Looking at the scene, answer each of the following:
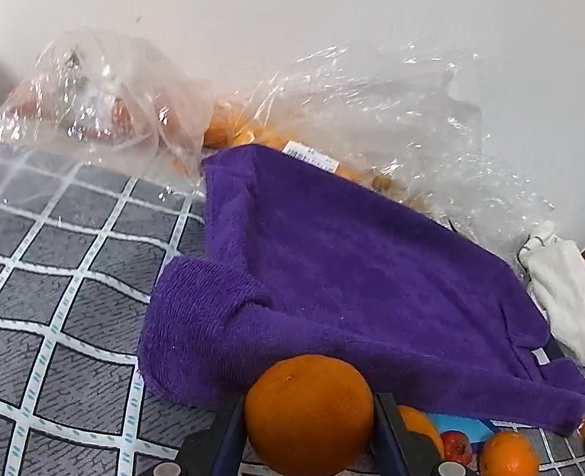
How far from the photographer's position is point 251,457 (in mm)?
125

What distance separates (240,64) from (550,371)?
0.465 m

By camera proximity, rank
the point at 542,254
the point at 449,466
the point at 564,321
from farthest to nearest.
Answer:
1. the point at 542,254
2. the point at 564,321
3. the point at 449,466

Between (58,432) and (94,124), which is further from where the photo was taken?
(94,124)

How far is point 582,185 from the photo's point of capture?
50.4cm

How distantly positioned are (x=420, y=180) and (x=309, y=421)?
381mm

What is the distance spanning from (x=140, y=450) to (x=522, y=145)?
1.919 feet

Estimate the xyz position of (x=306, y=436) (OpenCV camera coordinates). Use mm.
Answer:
(3, 55, 91)

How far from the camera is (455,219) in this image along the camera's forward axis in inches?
16.24

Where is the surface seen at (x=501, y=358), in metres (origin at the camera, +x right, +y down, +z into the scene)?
(0.182, 0.098, 0.267)

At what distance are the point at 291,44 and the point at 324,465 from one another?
0.413m

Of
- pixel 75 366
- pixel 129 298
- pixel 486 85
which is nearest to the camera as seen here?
pixel 75 366

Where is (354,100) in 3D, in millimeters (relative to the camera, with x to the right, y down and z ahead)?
(69, -164, 403)

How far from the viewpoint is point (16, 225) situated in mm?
166

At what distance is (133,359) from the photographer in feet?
0.451

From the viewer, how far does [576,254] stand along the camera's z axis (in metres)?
0.404

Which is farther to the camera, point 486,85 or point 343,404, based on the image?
point 486,85

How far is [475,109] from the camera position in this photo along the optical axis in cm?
43.6

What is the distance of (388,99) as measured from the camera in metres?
0.411

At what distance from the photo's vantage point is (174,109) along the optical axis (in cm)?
28.1

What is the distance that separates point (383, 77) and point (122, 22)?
31.7 cm

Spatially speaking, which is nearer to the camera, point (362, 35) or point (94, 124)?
point (94, 124)

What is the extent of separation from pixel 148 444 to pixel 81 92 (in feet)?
0.829
